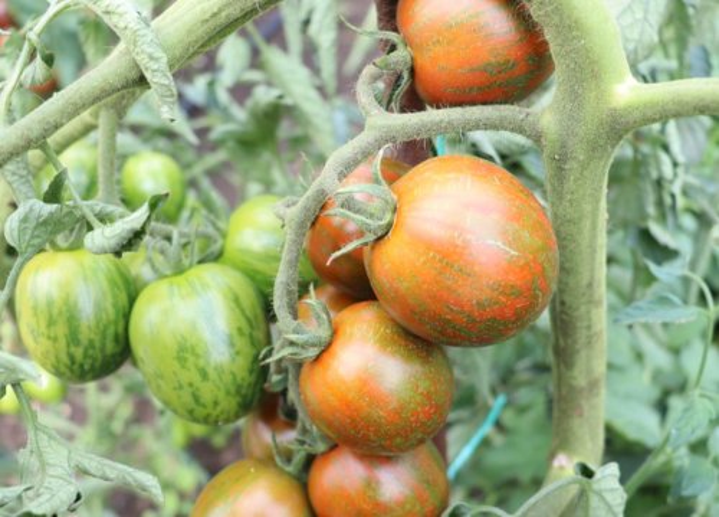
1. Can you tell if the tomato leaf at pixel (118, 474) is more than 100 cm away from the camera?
nope
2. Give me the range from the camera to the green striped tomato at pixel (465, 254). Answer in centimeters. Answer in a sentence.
In camera coordinates, the green striped tomato at pixel (465, 254) has a depth of 42.7 cm.
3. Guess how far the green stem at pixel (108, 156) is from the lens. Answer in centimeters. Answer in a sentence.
From the viewpoint of this photo, the green stem at pixel (108, 156) is 52.4 cm away.
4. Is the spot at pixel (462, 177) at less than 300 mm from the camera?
nope
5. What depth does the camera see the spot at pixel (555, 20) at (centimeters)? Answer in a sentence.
The spot at pixel (555, 20) is at a depth of 42.8 cm.
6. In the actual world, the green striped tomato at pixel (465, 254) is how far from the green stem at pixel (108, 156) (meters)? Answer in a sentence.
The segment joining the green striped tomato at pixel (465, 254) and the green stem at pixel (108, 156) has a length of 0.160 m.
